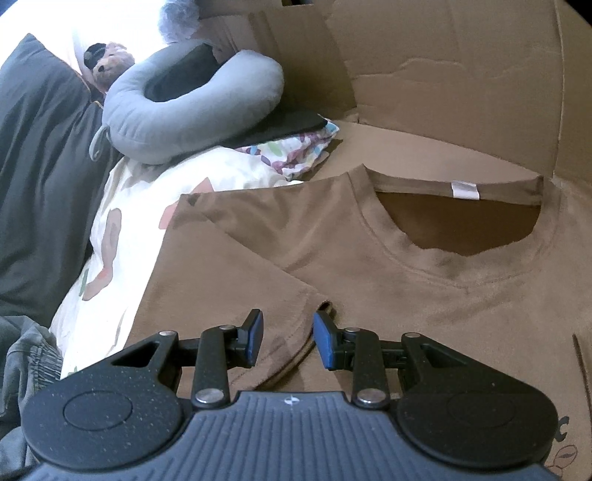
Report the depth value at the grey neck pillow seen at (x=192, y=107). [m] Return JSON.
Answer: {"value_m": 0.280}
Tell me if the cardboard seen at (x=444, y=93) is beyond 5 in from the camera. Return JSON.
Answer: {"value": true}
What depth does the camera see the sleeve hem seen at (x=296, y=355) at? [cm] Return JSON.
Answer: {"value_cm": 17.5}
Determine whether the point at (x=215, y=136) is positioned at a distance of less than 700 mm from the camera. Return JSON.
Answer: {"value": true}
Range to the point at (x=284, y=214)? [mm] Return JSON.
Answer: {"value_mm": 257}
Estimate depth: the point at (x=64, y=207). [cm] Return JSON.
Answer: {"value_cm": 33.8}
